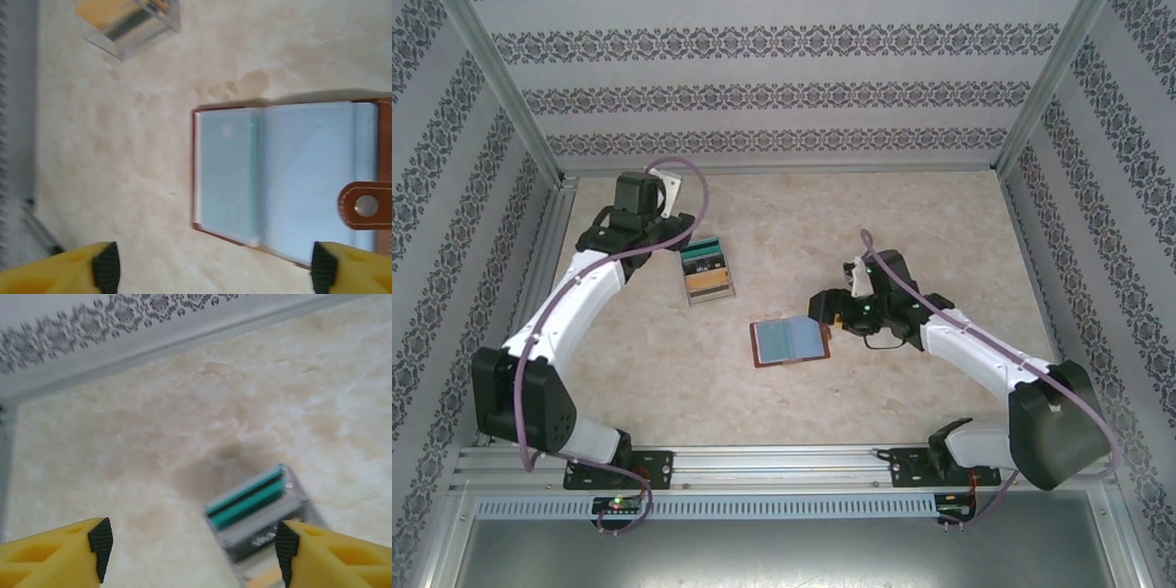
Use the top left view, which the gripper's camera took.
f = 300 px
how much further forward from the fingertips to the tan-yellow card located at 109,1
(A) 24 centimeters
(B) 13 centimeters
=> A
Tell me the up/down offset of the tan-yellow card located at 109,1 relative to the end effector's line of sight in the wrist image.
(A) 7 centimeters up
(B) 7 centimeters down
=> A
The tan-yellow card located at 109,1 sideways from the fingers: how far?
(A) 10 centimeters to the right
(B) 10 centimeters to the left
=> B
